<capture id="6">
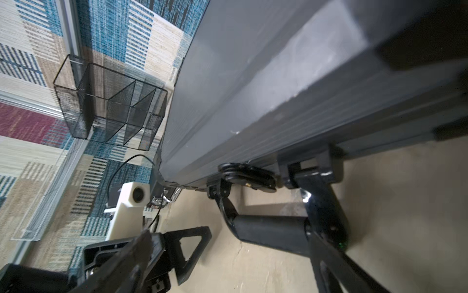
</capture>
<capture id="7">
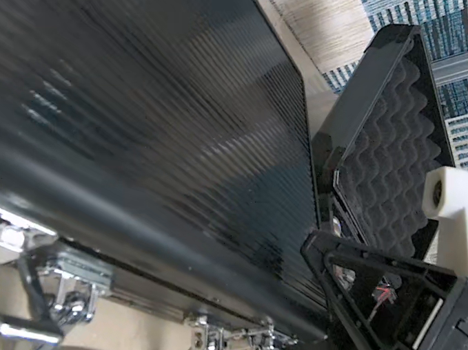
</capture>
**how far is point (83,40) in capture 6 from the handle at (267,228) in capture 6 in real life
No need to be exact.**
around 73 centimeters

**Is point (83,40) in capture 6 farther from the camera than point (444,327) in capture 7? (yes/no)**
yes

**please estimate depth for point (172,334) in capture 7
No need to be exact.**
around 26 centimeters

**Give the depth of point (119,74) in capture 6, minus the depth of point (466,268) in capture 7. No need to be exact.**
29 centimeters

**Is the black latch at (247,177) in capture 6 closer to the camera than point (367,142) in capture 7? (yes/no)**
yes

